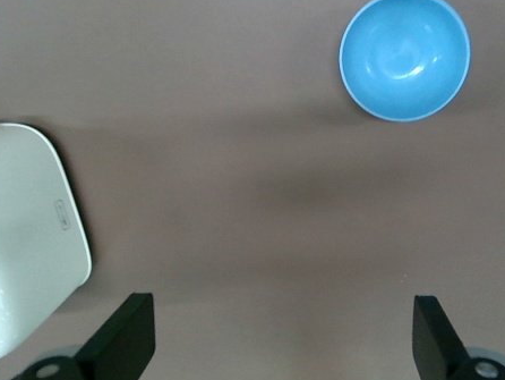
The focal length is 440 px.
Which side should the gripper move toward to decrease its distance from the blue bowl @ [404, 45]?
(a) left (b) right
(b)
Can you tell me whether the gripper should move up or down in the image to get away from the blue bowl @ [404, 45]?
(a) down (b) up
(a)
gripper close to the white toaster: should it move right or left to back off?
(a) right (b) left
(a)
